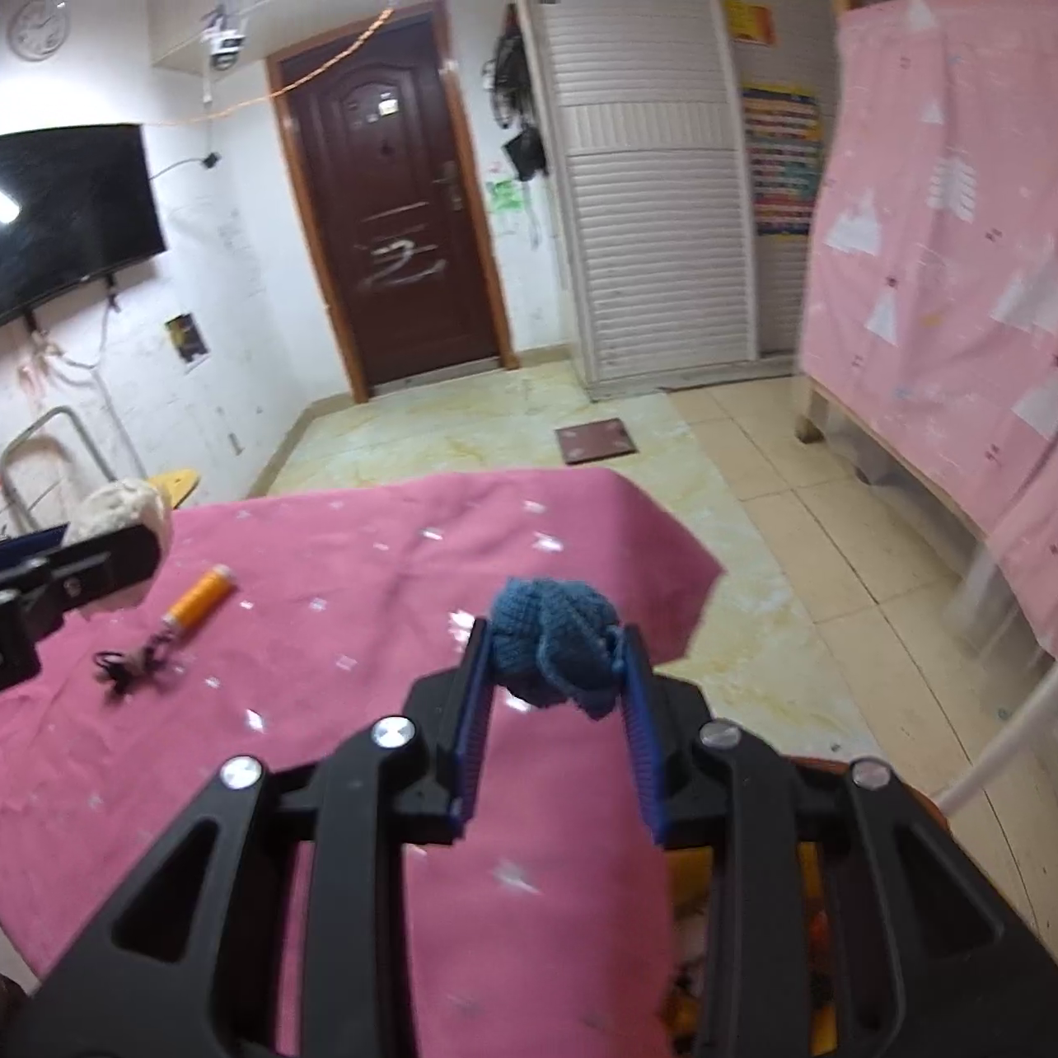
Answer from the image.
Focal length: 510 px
With x increasing rightward, is the step dx from the image centre to the orange tube positive? no
To get the blue yarn ball sharp after focusing on the orange tube, would the focus have to move farther out? no
If motion from the orange tube's position to the blue yarn ball's position continued one more equal step, would it end up to the left or right of the blue yarn ball? right
If the orange tube and the blue yarn ball swapped places, would the orange tube end up closer to the camera than it is now? yes
